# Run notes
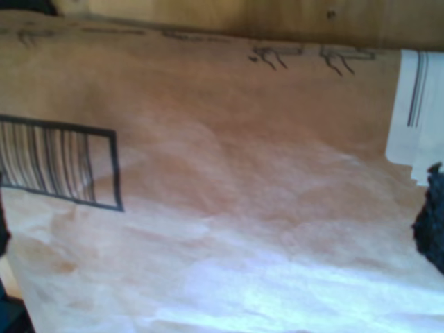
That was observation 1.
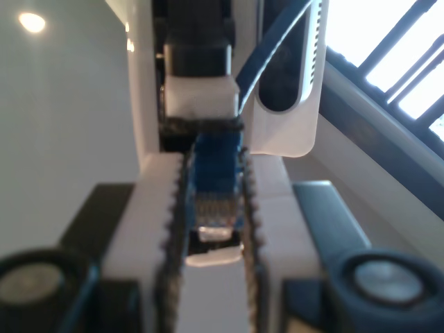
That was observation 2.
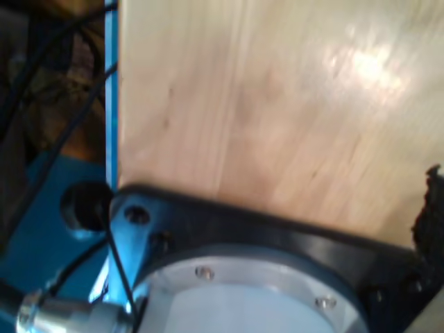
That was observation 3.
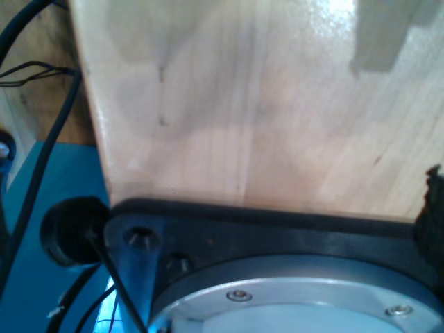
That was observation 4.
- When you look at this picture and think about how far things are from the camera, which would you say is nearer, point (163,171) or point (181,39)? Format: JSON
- {"estimate": "point (181,39)"}
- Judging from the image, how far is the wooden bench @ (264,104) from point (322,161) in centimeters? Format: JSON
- {"estimate_cm": 2.6}
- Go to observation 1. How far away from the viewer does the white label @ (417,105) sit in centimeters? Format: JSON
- {"estimate_cm": 13.0}
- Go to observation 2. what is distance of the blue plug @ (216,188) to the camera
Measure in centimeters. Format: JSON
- {"estimate_cm": 11.2}
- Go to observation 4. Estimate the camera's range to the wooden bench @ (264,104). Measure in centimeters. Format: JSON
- {"estimate_cm": 10.5}
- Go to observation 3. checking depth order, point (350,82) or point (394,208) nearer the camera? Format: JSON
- {"estimate": "point (350,82)"}
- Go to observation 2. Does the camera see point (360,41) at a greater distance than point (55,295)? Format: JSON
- {"estimate": true}
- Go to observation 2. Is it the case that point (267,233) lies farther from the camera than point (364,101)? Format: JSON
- {"estimate": false}
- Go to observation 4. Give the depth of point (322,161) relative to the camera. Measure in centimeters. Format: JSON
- {"estimate_cm": 11.7}
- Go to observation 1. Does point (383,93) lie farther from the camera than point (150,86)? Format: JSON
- {"estimate": false}
